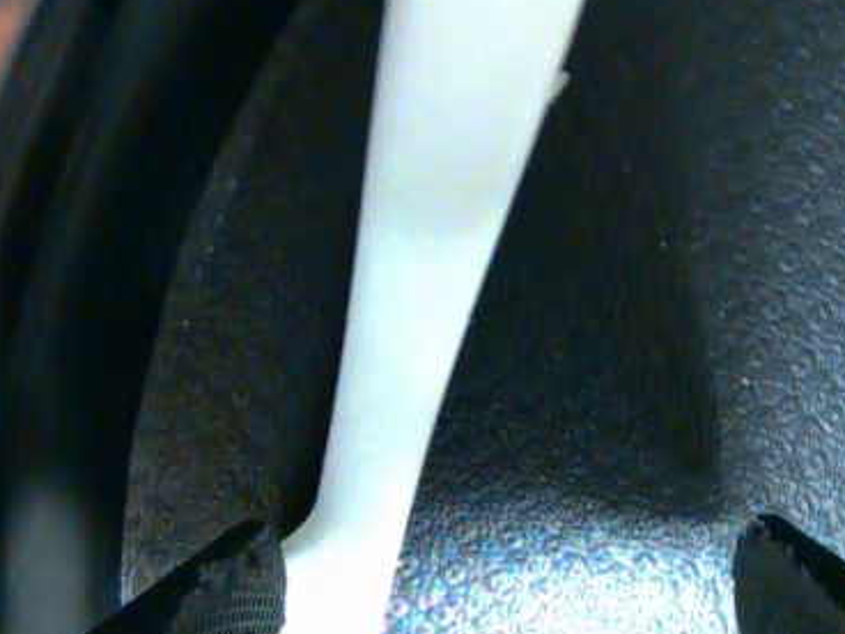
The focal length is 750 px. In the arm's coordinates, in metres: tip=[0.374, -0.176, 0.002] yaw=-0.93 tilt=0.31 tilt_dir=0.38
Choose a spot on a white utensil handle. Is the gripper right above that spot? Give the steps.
White utensil handle: pixel (439, 178)
Where the gripper would land: (502, 532)
Gap right in the image ≈ -0.008 m
Gap up in the image ≈ 0.047 m
Image right, in the arm's axes = (cos(yaw), sin(yaw)) = (cos(-0.93), sin(-0.93)) = (0.598, -0.802)
Image up, in the arm's axes = (-sin(yaw), cos(yaw)) = (0.802, 0.598)
Move = gap right × image right + gap up × image up = -0.008 × (0.598, -0.802) + 0.047 × (0.802, 0.598) = (0.033, 0.035) m
Target = tip + move = (0.374, -0.176) + (0.033, 0.035) = (0.407, -0.141) m
Distance to move = √(0.033² + 0.035²) = 0.048 m
Lined up (within 0.02 m)? 0.048 ≥ 0.02, so no
